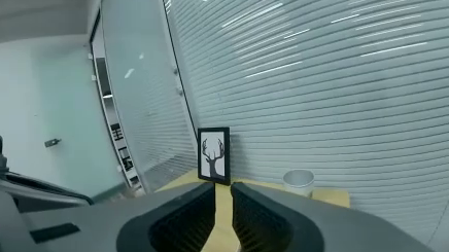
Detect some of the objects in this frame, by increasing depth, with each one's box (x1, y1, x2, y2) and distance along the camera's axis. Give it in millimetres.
- white cup: [283, 170, 314, 197]; 350 mm
- black framed deer picture: [198, 128, 231, 185]; 557 mm

